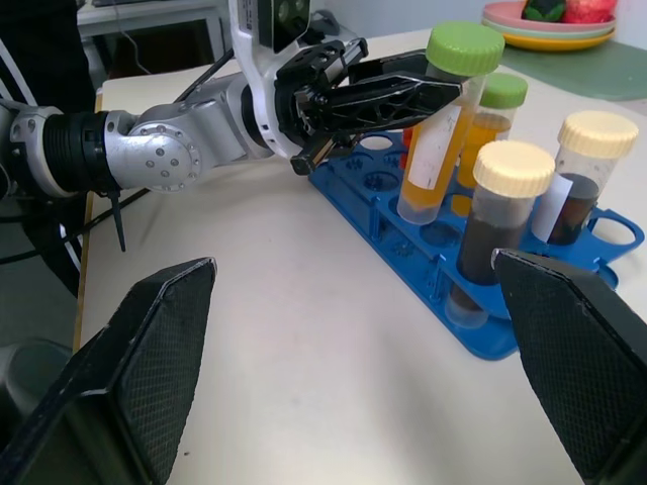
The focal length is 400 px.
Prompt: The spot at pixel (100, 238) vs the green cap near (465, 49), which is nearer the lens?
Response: The green cap near (465, 49) is in front.

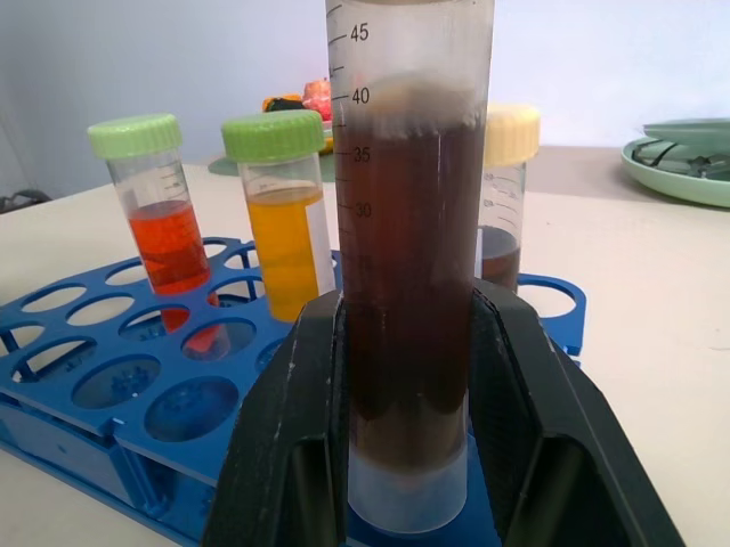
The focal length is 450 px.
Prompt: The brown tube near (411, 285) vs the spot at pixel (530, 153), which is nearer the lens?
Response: The brown tube near (411, 285) is in front.

